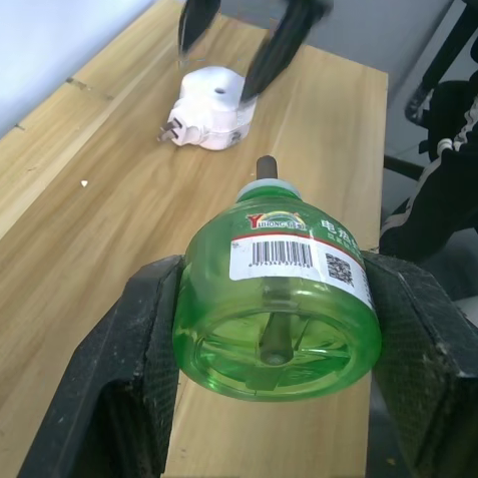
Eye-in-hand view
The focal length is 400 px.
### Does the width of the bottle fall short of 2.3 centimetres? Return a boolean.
False

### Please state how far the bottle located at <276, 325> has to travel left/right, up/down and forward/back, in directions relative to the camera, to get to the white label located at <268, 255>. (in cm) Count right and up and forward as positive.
[-0.1, 1.3, 0.1]

